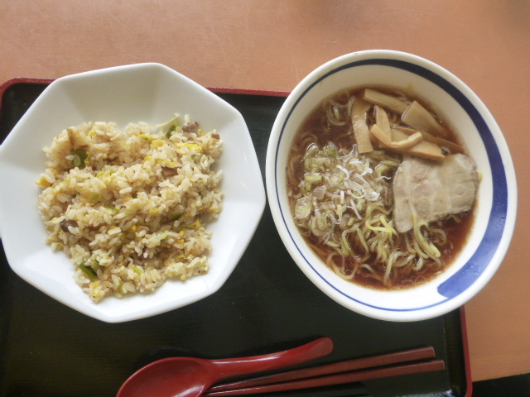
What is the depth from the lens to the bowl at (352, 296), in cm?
32.5
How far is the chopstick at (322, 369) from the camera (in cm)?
32.9
